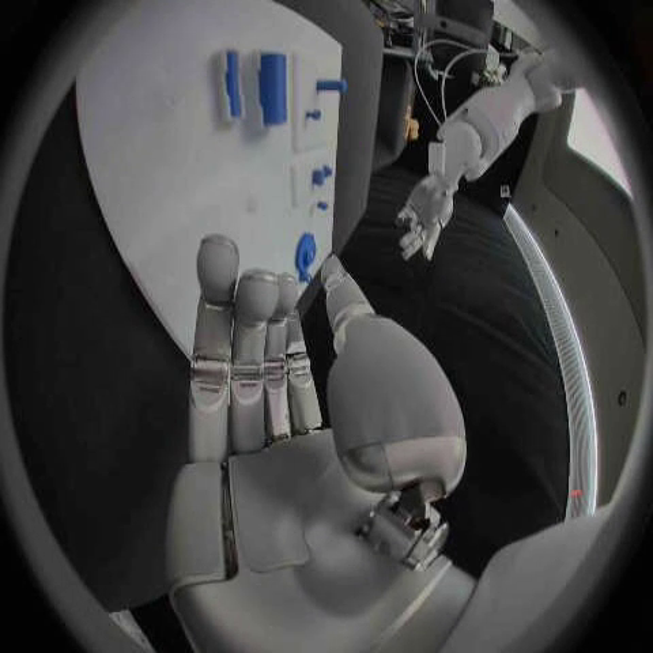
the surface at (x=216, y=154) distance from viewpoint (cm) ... 11.9
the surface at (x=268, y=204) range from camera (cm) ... 20.5
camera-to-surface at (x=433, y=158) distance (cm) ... 24.2
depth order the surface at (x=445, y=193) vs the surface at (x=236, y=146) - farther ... surface at (x=445, y=193)
